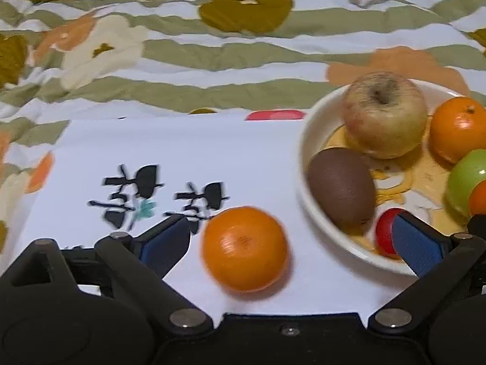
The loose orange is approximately 5.7 centimeters in width.
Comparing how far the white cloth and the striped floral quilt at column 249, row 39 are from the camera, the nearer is the white cloth.
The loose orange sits 20.6 centimeters from the camera.
